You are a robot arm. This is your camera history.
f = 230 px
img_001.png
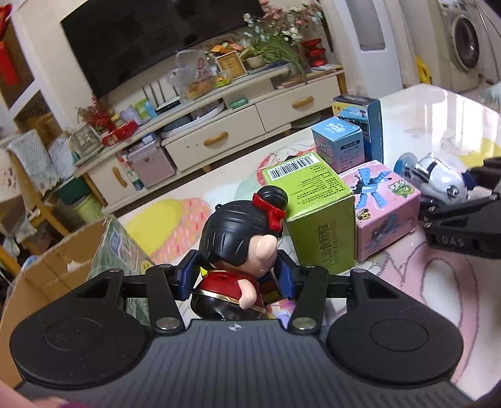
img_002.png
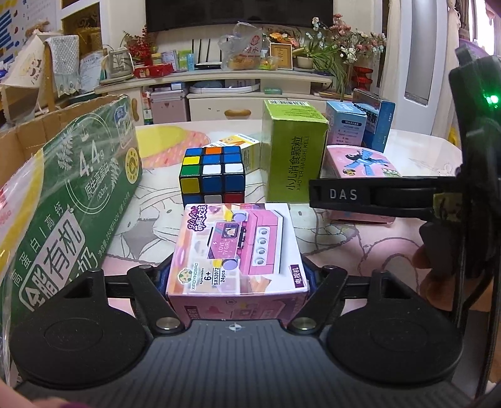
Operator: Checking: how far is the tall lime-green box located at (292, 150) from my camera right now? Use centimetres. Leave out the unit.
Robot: 18.7
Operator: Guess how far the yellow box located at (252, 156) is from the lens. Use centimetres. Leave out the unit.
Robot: 25.5
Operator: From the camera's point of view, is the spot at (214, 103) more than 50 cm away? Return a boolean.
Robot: True
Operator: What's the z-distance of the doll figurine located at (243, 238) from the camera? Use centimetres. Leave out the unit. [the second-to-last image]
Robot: 11.1
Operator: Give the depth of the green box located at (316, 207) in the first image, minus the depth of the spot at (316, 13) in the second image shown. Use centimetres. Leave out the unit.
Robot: -87.7
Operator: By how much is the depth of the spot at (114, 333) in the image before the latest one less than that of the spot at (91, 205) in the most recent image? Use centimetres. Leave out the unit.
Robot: 9.6
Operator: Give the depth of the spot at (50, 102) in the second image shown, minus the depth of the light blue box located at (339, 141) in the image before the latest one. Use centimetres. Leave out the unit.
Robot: 79.9
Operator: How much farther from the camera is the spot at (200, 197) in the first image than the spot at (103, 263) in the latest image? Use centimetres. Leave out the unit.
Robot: 17.9
